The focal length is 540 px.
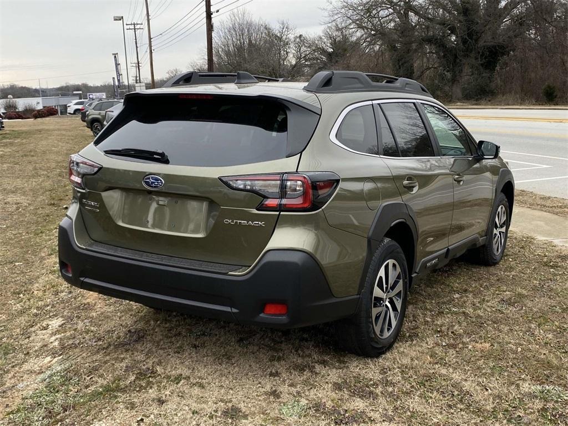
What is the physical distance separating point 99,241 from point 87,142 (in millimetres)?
20672

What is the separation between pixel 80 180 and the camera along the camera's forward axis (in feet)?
11.3

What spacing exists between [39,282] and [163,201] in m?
2.66

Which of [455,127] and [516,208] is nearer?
[455,127]

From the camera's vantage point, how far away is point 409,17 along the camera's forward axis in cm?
4222

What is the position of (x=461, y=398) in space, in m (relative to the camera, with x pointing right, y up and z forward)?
(1.01, -1.06, 3.09)

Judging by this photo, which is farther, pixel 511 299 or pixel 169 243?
pixel 511 299

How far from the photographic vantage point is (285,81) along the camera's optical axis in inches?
160

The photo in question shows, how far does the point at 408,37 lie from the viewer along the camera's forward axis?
42000 mm

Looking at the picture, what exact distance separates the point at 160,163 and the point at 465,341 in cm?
240

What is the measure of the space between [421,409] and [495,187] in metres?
2.82

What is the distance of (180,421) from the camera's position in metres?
2.87

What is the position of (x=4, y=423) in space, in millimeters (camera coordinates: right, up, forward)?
(-1476, -1112, 2867)

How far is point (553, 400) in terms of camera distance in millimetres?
3064

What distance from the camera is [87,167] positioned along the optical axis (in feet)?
11.1

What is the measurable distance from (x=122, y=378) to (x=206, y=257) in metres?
0.98

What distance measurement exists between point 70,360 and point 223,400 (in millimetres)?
1159

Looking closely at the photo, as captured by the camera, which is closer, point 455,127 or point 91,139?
point 455,127

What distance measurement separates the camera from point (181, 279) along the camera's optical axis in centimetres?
299

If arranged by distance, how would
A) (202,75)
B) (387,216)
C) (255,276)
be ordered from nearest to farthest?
(255,276) < (387,216) < (202,75)

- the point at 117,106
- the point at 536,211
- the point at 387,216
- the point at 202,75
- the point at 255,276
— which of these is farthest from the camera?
the point at 117,106

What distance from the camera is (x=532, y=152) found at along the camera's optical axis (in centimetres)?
1409

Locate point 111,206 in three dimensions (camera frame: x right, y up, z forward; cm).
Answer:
(-104, 4, 327)
